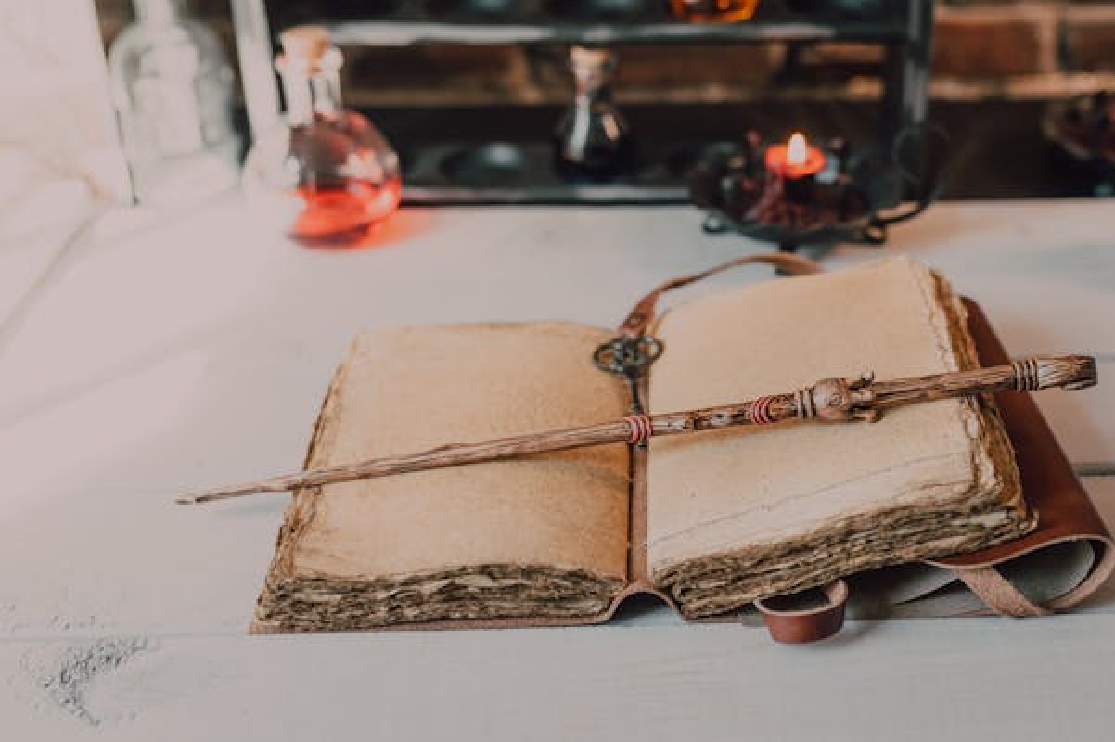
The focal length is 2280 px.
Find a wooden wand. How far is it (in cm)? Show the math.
Location: (713, 416)
Edge pixels: (186, 498), (1091, 364)
Span in pixels = √((1091 - 186)² + (498 - 364)²) = 915 px
Actual span ≈ 37.9 cm
Distance = focal length × actual span / span in pixels = 2280 × 37.9 / 915 = 94.4 cm
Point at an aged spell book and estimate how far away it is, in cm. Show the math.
Location: (678, 481)
Edge pixels: (292, 503), (1056, 451)
Span in pixels = √((1056 - 292)² + (503 - 451)²) = 766 px
Actual span ≈ 31.4 cm
Distance = focal length × actual span / span in pixels = 2280 × 31.4 / 766 = 93.5 cm
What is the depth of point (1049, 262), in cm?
123.1
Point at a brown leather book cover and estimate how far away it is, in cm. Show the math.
Location: (913, 590)
Edge pixels: (253, 627), (1099, 516)
Span in pixels = √((1099 - 253)² + (627 - 516)²) = 853 px
Actual span ≈ 34.9 cm
Distance = focal length × actual span / span in pixels = 2280 × 34.9 / 853 = 93.3 cm
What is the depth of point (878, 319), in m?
1.012
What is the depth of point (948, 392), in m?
0.941
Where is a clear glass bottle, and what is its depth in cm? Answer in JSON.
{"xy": [171, 91], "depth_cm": 136.0}
